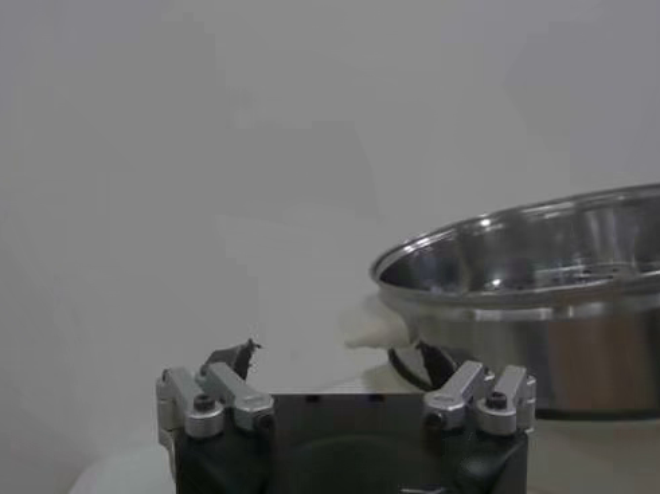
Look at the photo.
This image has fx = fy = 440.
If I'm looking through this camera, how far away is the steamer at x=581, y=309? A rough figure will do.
About 237 millimeters.
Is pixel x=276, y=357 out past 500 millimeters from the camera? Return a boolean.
True
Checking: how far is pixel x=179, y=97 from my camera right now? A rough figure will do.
About 576 millimeters.
